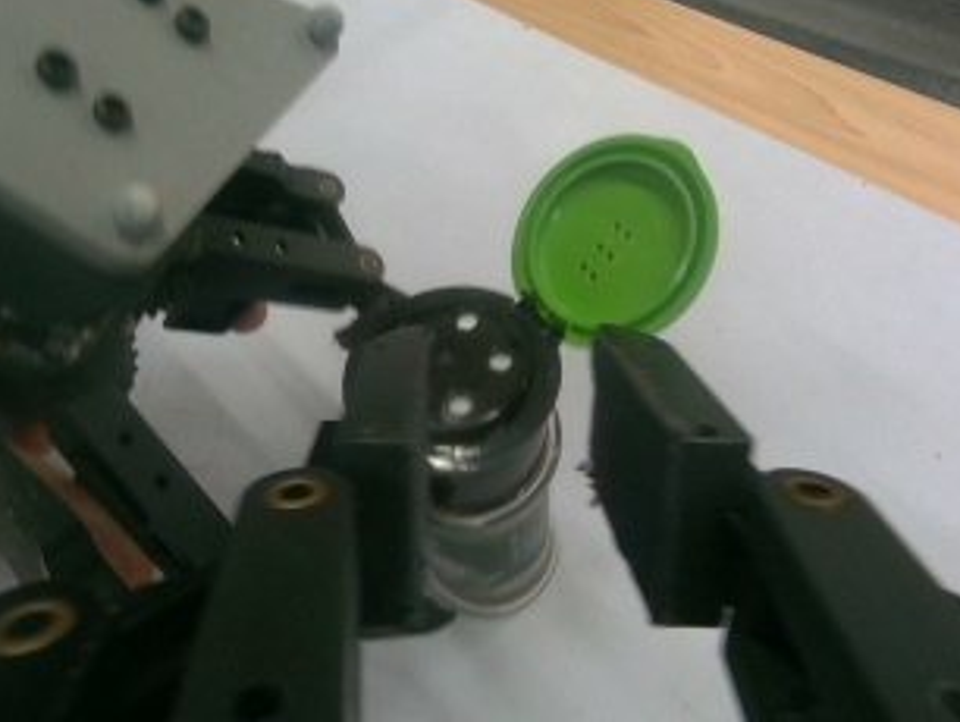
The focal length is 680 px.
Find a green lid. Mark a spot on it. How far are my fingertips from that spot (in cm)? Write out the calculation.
Where the fingertips would meet: pixel (504, 384), depth: about 11.2 cm
Green lid: pixel (616, 227), depth: about 12.9 cm
Ahead = object depth - fingertip depth = 12.9 - 11.2 = 1.7 cm
Right of the fingertips: about 2.3 cm
Down from the fingertips: about -2.9 cm
Total distance = sqrt(ahead^2 + right^2 + down^2) = sqrt(1.7^2 + 2.3^2 + (-2.9)^2) = 4.1 cm
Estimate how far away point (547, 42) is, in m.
0.363
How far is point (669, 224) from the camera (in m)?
0.124
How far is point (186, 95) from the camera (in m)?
0.075
